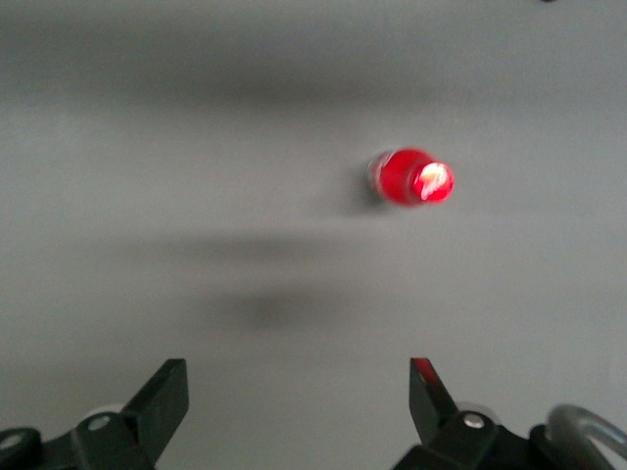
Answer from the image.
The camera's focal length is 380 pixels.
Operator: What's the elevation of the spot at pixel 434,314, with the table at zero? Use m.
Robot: 0.000
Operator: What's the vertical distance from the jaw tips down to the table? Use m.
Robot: 0.284
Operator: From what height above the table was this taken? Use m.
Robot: 0.427
